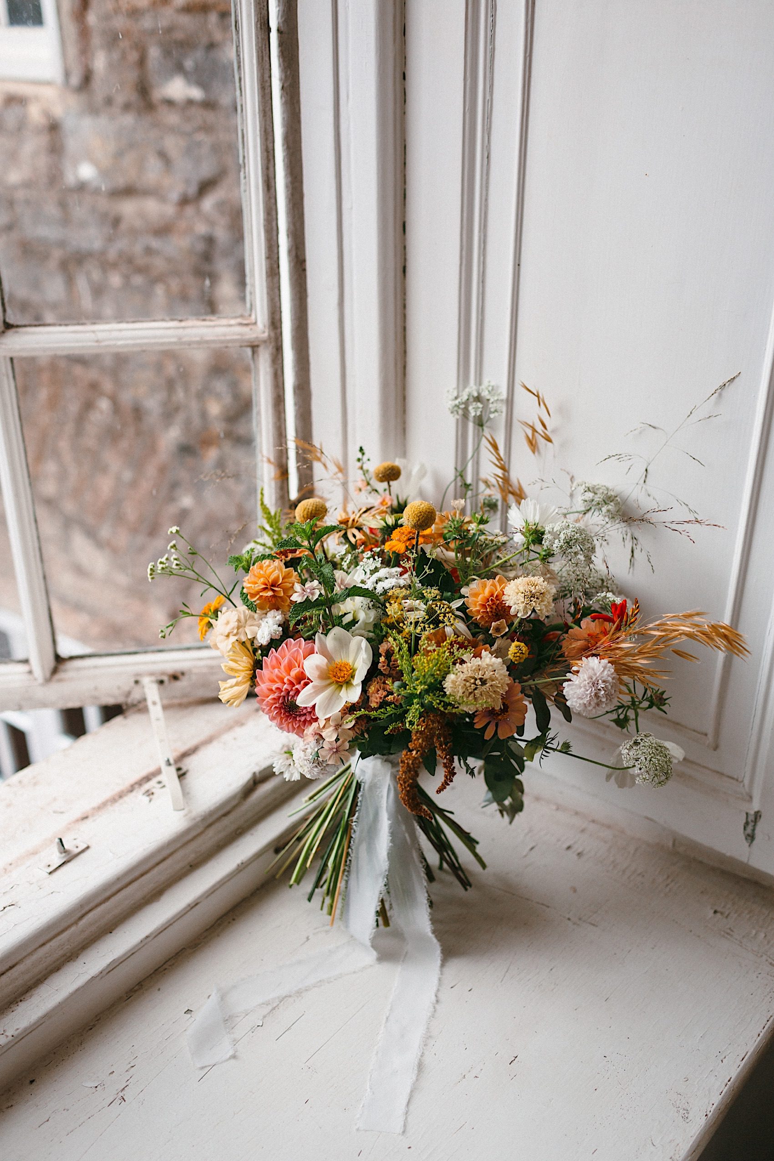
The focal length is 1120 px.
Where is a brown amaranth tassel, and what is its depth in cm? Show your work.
Pixel: (415, 755)
Edges: (411, 812), (439, 714)
Apparent span = sqrt((439 - 411)**2 + (812 - 714)**2) = 102 px
Real span ~ 7.3 cm
Distance from the camera = focal length * real span / apparent span = 1120 * 7.3 / 102 = 80.2 cm
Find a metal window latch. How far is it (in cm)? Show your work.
Pixel: (163, 742)
Edges: (147, 677), (179, 809)
Apparent span = sqrt((179 - 147)**2 + (809 - 677)**2) = 136 px
Real span ~ 12.6 cm
Distance from the camera = focal length * real span / apparent span = 1120 * 12.6 / 136 = 103.8 cm
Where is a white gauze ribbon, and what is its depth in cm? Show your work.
Pixel: (362, 903)
Edges: (358, 1126), (390, 764)
Apparent span = sqrt((390 - 358)**2 + (1126 - 764)**2) = 363 px
Real span ~ 29.1 cm
Distance from the camera = focal length * real span / apparent span = 1120 * 29.1 / 363 = 89.8 cm
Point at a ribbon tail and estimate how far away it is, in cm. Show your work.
Pixel: (406, 984)
Edges: (392, 781), (392, 1130)
Apparent span = 1130 - 781 = 349 px
Real span ~ 27.2 cm
Distance from the camera = focal length * real span / apparent span = 1120 * 27.2 / 349 = 87.3 cm
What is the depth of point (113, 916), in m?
0.897
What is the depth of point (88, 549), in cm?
113.1
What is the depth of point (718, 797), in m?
0.928
